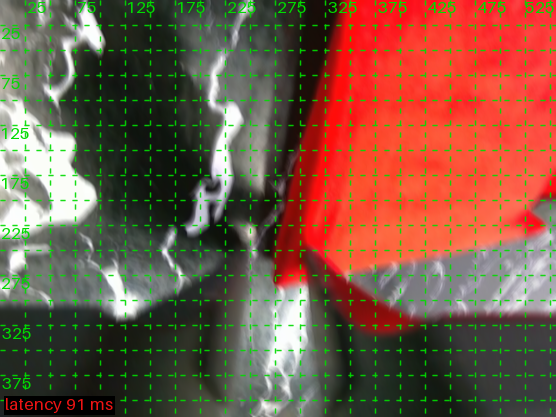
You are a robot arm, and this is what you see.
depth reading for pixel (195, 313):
7.5cm
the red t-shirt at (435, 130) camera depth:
15.3cm
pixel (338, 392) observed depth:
6.5cm
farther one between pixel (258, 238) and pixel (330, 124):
pixel (258, 238)
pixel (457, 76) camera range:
14.2cm
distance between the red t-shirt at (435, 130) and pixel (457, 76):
2.4cm
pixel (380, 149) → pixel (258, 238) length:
6.6cm
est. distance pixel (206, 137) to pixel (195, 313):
6.5cm
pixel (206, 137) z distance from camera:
11.8cm
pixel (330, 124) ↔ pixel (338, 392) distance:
9.0cm
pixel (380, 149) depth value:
14.5cm
